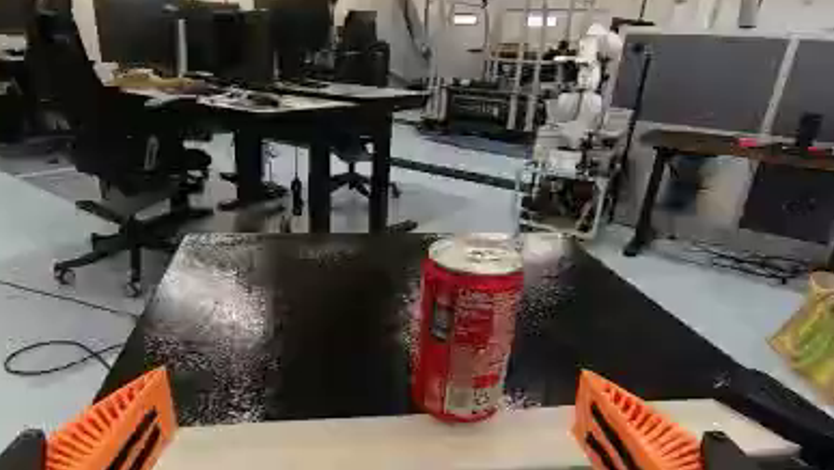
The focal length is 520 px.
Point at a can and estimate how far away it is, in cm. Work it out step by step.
Pixel: (466, 335)
Opposite edges: (417, 320), (513, 332)
Size in pixels = sqrt((513 - 417)^2 + (332 - 320)^2) = 97 px
Real size: about 5.5 cm
Distance = focal length * real size / size in pixels = 520 * 5.5 / 97 = 29.5 cm
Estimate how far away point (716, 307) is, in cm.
239.6
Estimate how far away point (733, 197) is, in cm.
307.2
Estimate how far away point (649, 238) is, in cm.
325.7
